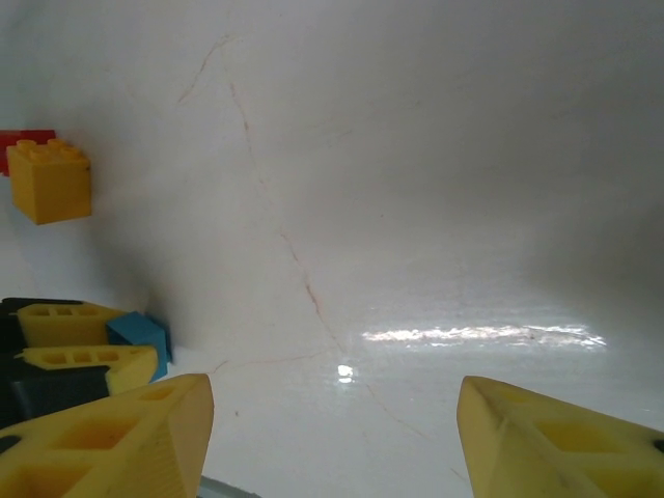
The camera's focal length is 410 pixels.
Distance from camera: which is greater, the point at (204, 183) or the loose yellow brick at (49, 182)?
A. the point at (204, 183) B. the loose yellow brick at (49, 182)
B
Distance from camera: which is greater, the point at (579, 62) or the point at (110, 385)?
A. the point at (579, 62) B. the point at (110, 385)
B
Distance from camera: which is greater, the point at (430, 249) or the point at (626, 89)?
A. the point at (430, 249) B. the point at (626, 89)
A
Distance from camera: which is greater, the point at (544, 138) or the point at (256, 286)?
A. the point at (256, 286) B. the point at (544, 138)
A
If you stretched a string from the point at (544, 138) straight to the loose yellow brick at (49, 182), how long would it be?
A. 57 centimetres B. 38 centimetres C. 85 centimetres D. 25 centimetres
D
